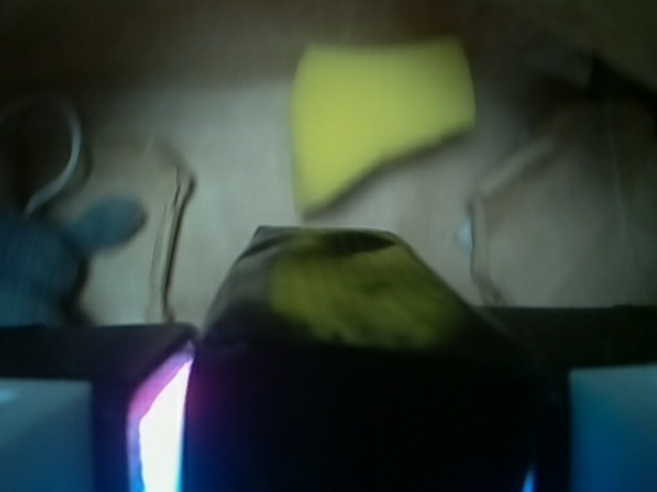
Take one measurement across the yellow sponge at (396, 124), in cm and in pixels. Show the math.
Physical size ~ 5.1 cm
Opposite edges: (291, 131), (474, 120)
Size in the image = sqrt((474 - 291)**2 + (131 - 120)**2) = 183 px
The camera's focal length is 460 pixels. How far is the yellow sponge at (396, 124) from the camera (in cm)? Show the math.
Distance = focal length * physical size / size in the image = 460 * 5.1 / 183 = 12.8 cm
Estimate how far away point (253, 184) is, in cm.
15.2
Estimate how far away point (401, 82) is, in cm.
12.5
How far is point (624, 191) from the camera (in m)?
0.145
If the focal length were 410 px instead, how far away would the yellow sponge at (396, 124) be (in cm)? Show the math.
Distance = focal length * physical size / size in the image = 410 * 5.1 / 183 = 11.4 cm
